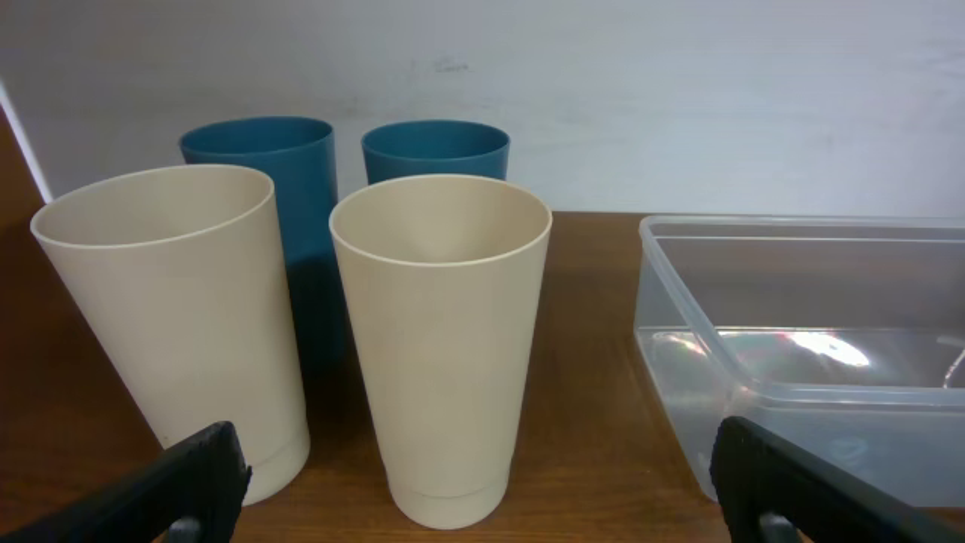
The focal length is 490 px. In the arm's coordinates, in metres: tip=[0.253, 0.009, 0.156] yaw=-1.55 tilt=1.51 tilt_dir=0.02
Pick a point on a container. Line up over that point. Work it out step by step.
Container: pixel (799, 326)
Where the gripper would land: below the image
Offset right in the image ≈ 0.274 m
Offset up in the image ≈ 0.274 m
Image right, in the arm's axes = (cos(yaw), sin(yaw)) = (cos(-1.55), sin(-1.55)) = (0.021, -1.000)
Image up, in the arm's axes = (-sin(yaw), cos(yaw)) = (1.000, 0.021)
Move = offset right * image right + offset up * image up = 0.274 * (0.021, -1.000) + 0.274 * (1.000, 0.021) = (0.280, -0.268) m
Target = tip + move = (0.253, 0.009) + (0.280, -0.268) = (0.533, -0.259) m
Length of the move = sqrt(0.280^2 + (-0.268)^2) = 0.388 m
Lined up to begin with (within 0.02 m)? 0.388 >= 0.02, so no
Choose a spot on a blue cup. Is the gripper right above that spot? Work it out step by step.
Blue cup: pixel (279, 134)
Where the gripper would land: below the image
Offset right in the image ≈ -0.140 m
Offset up in the image ≈ 0.271 m
Image right, in the arm's axes = (cos(yaw), sin(yaw)) = (cos(-1.55), sin(-1.55)) = (0.021, -1.000)
Image up, in the arm's axes = (-sin(yaw), cos(yaw)) = (1.000, 0.021)
Move = offset right * image right + offset up * image up = -0.140 * (0.021, -1.000) + 0.271 * (1.000, 0.021) = (0.268, 0.146) m
Target = tip + move = (0.253, 0.009) + (0.268, 0.146) = (0.521, 0.155) m
Length of the move = sqrt(0.268^2 + 0.146^2) = 0.305 m
Lined up (within 0.02 m)? 0.305 >= 0.02, so no
